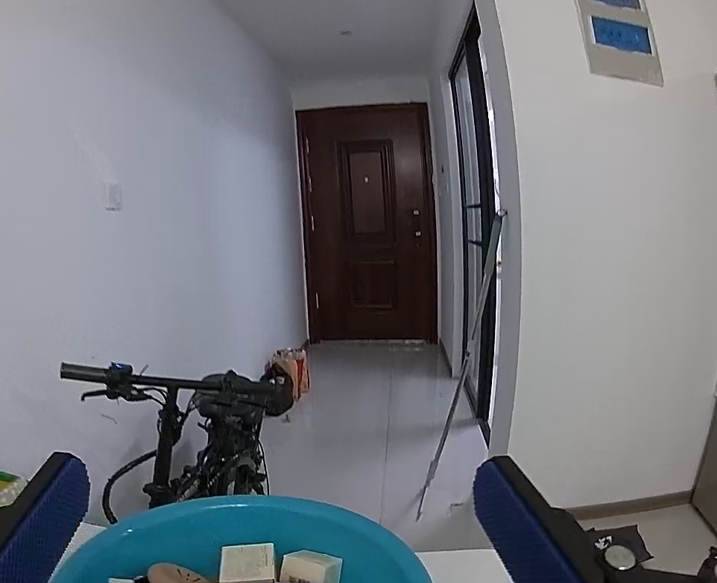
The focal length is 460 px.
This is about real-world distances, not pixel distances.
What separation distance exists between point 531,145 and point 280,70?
108.02 inches

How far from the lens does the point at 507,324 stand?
1.636 m

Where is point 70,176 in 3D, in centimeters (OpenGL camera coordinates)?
(-76.4, 33.2, -104.0)

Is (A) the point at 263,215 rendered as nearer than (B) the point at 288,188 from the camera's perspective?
Yes

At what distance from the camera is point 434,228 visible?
13.287ft

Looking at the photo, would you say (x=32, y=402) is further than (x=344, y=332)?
No

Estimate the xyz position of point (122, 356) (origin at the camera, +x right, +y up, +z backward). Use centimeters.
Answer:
(-73.4, -20.0, -129.1)

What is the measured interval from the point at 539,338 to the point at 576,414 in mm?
333

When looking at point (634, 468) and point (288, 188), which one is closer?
point (634, 468)

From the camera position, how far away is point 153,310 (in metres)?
1.498

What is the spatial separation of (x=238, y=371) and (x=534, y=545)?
2439 millimetres

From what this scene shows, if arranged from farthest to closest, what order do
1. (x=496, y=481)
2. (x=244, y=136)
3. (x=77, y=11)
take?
(x=244, y=136)
(x=77, y=11)
(x=496, y=481)

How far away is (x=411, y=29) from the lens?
2.793 meters

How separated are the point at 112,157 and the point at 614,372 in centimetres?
182.9

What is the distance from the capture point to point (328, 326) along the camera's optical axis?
4.296 meters

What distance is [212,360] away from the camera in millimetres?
2029

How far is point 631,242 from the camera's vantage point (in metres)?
1.374

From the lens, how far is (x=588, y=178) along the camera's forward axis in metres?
1.359

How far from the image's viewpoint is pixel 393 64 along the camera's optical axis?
352.4 centimetres

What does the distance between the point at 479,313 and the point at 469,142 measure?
1.424m

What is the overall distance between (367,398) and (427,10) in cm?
254.5

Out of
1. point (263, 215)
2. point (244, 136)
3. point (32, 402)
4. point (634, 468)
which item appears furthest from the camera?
point (263, 215)

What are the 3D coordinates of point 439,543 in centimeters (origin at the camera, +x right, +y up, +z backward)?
(33.0, -90.5, -148.8)
